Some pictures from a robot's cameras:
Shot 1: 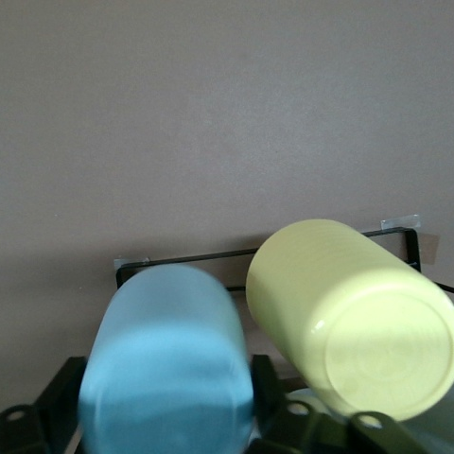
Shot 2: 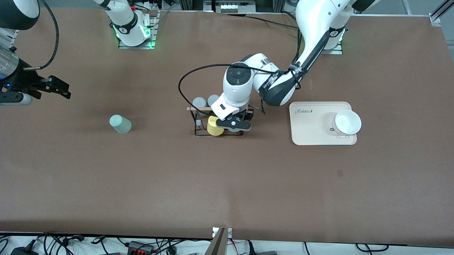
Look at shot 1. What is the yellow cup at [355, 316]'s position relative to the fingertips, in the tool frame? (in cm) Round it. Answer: 7 cm right, 3 cm up, 3 cm back.
